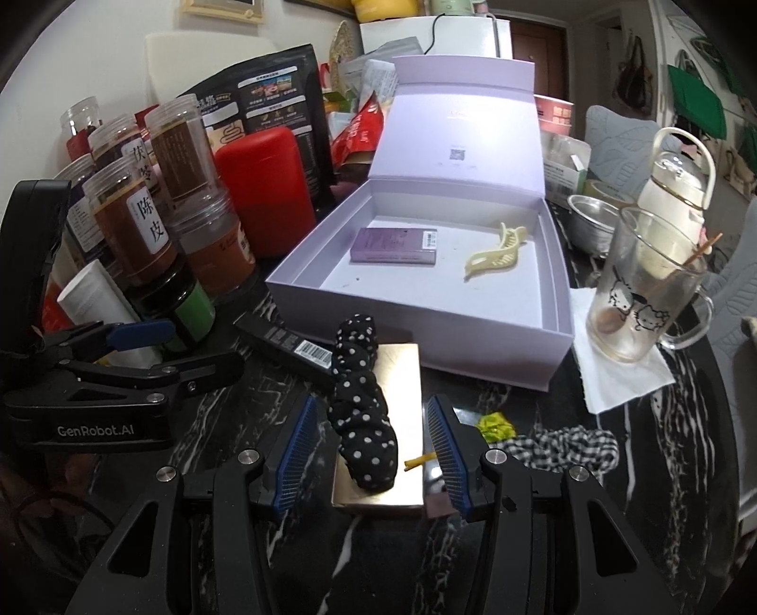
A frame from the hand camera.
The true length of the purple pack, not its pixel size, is 3.5 inches.
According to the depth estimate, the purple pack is 11.9 inches from the camera.
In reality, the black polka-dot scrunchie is 1.1 inches wide.
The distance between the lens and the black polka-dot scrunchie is 5.1 inches.
